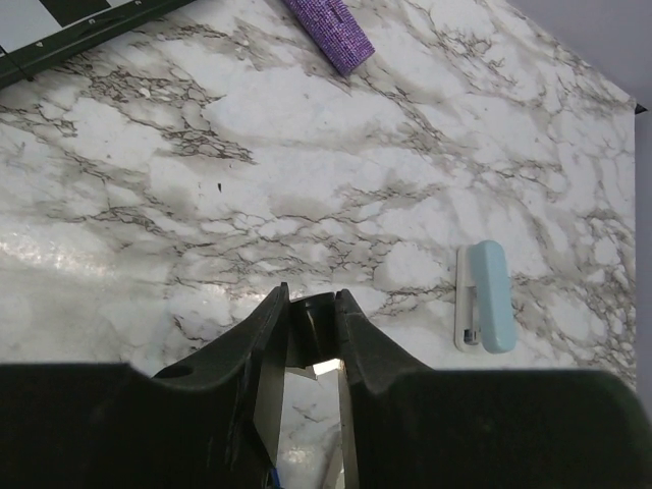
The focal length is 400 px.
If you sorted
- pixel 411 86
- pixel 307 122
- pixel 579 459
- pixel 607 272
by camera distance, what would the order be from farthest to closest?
pixel 607 272
pixel 411 86
pixel 307 122
pixel 579 459

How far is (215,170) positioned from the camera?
0.995 ft

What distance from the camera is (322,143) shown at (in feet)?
1.146

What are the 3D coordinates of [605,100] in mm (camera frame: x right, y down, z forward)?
(409, -220, 582)

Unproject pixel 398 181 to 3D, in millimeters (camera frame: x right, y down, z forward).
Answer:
(67, -65, 383)

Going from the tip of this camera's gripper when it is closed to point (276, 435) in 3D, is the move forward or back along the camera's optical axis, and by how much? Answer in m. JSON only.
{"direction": "back", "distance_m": 0.024}

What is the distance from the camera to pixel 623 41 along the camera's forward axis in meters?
0.536

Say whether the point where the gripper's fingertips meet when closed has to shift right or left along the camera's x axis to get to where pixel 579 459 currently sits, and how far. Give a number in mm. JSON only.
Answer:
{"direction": "right", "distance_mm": 25}

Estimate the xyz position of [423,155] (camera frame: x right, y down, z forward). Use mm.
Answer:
(95, -95, 401)

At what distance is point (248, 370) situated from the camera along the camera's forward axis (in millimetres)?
84

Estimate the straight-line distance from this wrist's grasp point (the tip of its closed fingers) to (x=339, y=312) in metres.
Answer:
0.030

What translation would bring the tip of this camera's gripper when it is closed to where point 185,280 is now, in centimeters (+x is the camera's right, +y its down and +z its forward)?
(-9.5, 0.3, 13.4)

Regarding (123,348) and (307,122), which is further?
(307,122)

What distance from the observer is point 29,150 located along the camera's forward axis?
0.820 feet

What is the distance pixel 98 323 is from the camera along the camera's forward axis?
10.05 inches

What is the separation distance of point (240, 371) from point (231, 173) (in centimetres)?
25.2

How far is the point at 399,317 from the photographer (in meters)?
0.362

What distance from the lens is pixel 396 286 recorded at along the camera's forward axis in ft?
1.200

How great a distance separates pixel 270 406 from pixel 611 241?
59.0 cm

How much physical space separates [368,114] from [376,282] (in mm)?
158

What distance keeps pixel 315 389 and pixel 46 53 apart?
11.55 inches

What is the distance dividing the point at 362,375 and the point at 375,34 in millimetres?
402

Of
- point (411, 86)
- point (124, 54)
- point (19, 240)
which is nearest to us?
point (19, 240)

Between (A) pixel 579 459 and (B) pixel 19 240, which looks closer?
(A) pixel 579 459

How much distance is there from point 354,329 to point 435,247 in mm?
308

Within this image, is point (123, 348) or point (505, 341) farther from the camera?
point (505, 341)

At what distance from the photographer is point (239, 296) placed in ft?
0.982
